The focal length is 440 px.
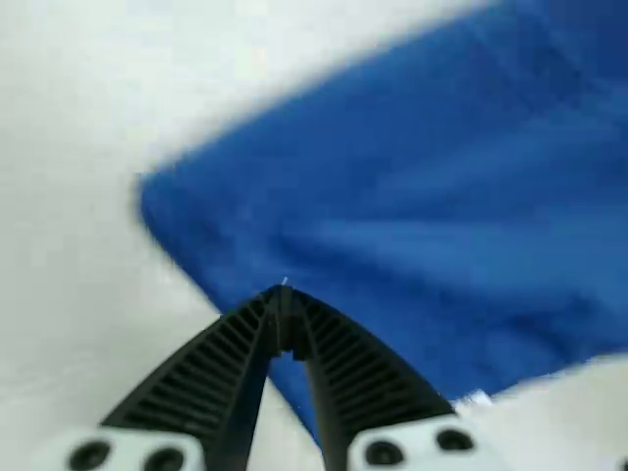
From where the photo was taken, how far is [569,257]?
19.0cm

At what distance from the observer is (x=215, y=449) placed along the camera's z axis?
0.245ft

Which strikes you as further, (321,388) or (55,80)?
(55,80)

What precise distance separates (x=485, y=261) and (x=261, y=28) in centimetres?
12.6

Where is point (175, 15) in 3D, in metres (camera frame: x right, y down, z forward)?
(-0.046, -0.073, 0.147)

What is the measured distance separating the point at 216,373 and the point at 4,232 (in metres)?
0.130

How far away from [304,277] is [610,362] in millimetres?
134

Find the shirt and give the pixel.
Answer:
(441,196)

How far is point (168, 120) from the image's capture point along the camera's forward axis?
0.158 m

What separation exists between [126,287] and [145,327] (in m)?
0.019

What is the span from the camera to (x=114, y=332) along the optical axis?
0.608 ft

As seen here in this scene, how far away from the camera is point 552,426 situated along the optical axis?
0.198 metres

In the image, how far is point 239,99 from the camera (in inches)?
6.13

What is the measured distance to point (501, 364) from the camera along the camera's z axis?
0.194 m

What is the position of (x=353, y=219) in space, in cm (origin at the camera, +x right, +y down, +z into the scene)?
(1.6, -0.6, 17.9)

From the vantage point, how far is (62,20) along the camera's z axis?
0.148 m

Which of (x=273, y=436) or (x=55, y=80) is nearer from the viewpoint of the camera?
(x=55, y=80)

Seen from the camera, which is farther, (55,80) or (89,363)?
(89,363)
